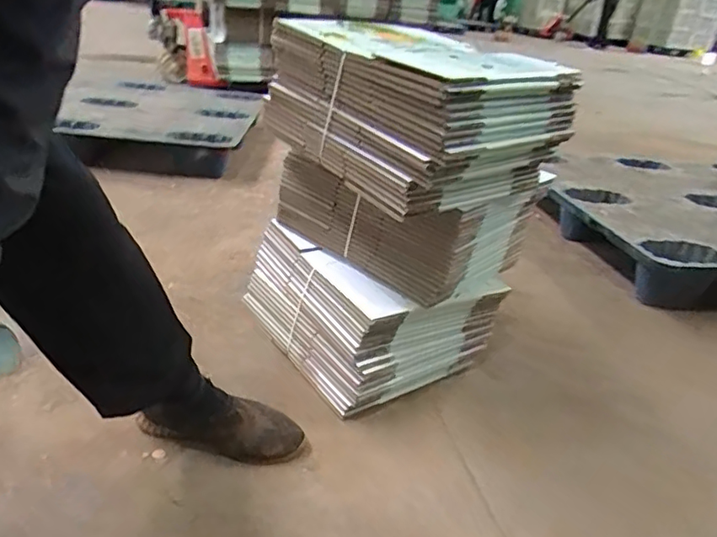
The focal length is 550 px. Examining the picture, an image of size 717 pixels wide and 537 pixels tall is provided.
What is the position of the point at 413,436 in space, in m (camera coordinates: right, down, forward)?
(0.093, 0.287, 0.952)

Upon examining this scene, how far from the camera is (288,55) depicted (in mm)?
941

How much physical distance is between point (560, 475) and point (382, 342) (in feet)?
1.227

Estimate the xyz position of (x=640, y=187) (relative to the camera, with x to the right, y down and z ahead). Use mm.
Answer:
(1021, -295, 2003)

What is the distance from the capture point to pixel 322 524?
0.801 meters

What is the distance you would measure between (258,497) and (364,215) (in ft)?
1.616

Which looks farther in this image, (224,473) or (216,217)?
(216,217)

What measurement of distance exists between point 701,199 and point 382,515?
5.563ft

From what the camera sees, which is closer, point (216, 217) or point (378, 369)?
point (378, 369)

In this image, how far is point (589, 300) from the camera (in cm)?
148.7

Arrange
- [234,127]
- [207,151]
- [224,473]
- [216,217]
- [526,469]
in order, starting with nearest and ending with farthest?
[224,473], [526,469], [216,217], [207,151], [234,127]

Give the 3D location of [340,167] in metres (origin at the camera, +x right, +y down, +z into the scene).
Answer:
(-0.029, -0.163, 0.894)

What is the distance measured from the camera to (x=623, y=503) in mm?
882

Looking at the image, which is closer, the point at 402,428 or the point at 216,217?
the point at 402,428

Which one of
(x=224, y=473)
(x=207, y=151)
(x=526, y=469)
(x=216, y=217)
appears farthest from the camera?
(x=207, y=151)

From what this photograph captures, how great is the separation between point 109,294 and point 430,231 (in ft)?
1.620

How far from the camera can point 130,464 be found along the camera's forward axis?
2.786ft

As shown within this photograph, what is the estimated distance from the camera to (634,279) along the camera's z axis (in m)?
1.553

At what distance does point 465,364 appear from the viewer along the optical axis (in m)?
1.132

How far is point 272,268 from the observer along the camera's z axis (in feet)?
3.858

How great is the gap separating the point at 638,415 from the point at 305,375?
709mm

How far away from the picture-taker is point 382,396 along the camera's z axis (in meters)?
1.008

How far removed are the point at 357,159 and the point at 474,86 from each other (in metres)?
0.212
